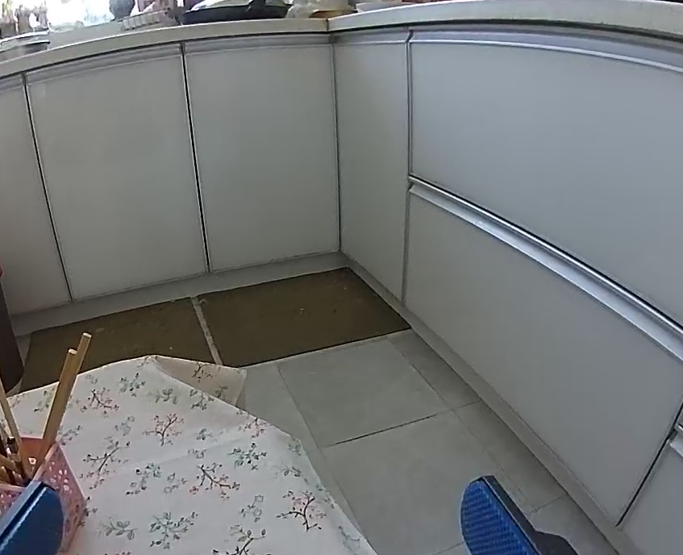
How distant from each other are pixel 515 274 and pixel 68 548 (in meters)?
0.762

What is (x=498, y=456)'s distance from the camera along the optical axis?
34.66 inches

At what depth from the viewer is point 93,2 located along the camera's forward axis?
144.6cm

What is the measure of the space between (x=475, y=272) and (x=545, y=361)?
0.229m

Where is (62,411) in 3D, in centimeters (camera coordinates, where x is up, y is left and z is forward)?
(-11.6, 24.9, 38.3)

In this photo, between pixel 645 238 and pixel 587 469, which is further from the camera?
pixel 587 469

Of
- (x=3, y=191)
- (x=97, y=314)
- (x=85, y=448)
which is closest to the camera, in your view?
(x=85, y=448)

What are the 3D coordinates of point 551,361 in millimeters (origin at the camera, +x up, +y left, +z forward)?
(-126, -348, 756)

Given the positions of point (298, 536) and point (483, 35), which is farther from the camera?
point (483, 35)

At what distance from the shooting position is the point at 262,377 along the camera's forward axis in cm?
110.2

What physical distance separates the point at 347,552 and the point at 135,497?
0.237m

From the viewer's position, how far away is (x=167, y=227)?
1.296 m

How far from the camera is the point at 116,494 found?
0.465m

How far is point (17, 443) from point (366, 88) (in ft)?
3.523

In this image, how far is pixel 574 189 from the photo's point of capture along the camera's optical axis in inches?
25.69

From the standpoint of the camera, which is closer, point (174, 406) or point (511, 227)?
point (174, 406)

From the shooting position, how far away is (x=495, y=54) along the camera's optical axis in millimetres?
731

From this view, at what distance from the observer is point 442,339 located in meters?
1.084

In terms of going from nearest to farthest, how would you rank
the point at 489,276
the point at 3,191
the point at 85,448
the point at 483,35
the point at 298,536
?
the point at 298,536 < the point at 85,448 < the point at 483,35 < the point at 489,276 < the point at 3,191

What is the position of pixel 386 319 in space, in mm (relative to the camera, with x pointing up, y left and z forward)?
(-109, -122, 1331)

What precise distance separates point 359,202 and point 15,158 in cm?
91.6

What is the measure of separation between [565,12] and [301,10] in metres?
1.096

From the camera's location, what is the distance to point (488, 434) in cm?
93.6
